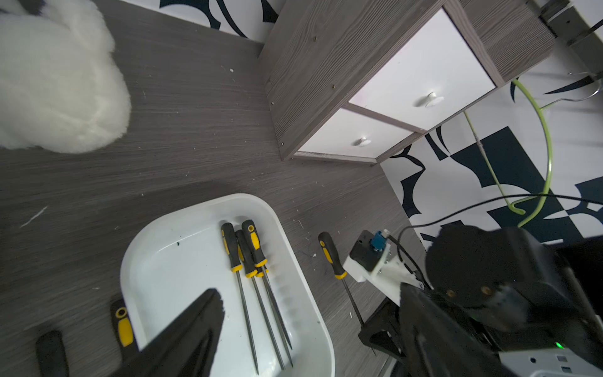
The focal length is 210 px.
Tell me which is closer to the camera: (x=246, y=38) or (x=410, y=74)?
(x=410, y=74)

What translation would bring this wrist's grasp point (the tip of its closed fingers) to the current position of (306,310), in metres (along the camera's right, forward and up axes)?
(-0.001, 0.176, -0.105)

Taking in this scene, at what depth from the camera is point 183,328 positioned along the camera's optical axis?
6.3 centimetres

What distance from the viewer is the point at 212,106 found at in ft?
1.237

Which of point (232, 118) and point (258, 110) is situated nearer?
point (232, 118)

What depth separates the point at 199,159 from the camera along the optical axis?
12.69 inches

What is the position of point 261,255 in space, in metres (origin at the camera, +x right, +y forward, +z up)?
(-0.062, 0.286, -0.094)

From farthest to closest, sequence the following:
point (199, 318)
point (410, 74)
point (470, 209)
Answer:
point (470, 209)
point (410, 74)
point (199, 318)

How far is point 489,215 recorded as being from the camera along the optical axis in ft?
1.842

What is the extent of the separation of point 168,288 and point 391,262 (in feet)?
0.825

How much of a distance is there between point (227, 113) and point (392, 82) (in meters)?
0.284

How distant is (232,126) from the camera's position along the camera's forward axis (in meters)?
0.386

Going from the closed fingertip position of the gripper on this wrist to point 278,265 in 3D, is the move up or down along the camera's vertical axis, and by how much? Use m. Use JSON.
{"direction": "down", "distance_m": 0.060}

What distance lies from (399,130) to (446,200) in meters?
0.300

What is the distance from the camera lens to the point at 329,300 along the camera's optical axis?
35.9 cm

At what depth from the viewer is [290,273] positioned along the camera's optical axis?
0.279m

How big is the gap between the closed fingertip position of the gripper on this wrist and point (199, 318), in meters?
0.044

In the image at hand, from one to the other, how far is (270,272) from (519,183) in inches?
24.44

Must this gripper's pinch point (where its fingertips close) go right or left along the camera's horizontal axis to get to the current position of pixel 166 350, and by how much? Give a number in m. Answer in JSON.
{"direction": "left", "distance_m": 0.037}

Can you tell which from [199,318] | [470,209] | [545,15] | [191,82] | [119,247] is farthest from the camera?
[470,209]

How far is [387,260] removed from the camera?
9.58 inches

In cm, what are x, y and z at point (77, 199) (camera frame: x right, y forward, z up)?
(-24.5, 22.4, -1.8)

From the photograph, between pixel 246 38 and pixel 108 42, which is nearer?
pixel 108 42

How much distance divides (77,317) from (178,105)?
274 mm

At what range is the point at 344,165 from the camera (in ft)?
1.804

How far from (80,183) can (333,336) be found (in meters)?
0.385

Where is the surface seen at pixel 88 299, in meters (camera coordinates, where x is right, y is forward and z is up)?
(-0.209, 0.201, -0.106)
